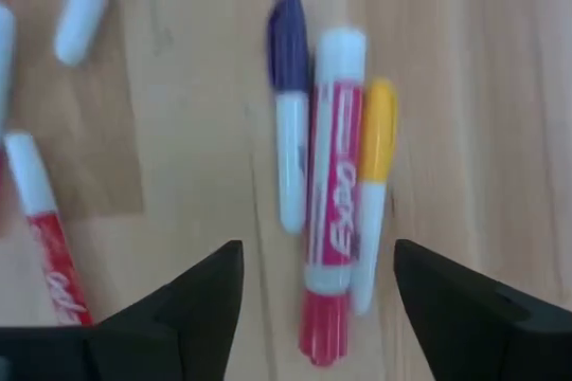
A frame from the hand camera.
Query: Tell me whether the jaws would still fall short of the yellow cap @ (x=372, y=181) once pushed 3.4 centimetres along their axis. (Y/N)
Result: N.
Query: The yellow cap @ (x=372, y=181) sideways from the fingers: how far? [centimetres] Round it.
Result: right by 2
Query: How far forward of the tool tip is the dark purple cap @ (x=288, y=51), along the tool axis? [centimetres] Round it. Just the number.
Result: 4
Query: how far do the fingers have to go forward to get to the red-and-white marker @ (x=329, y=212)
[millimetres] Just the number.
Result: 14
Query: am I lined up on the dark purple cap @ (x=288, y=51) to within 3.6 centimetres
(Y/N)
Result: N.
